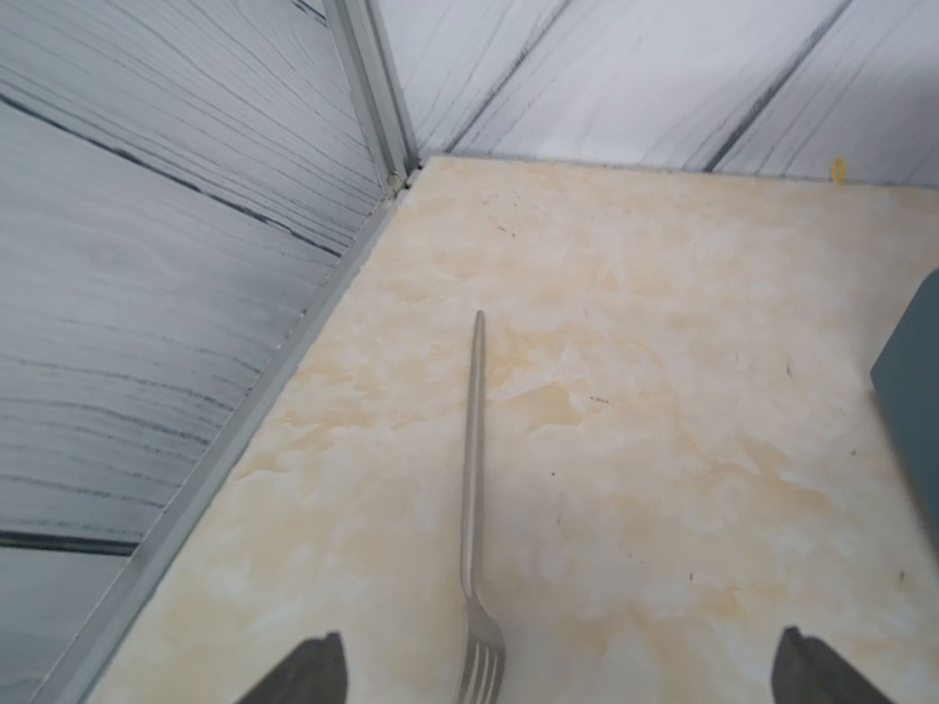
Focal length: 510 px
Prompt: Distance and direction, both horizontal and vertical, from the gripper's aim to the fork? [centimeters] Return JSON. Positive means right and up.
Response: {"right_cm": -2.4, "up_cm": -9.9}

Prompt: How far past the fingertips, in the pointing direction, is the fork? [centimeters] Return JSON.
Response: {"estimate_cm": 6.5}

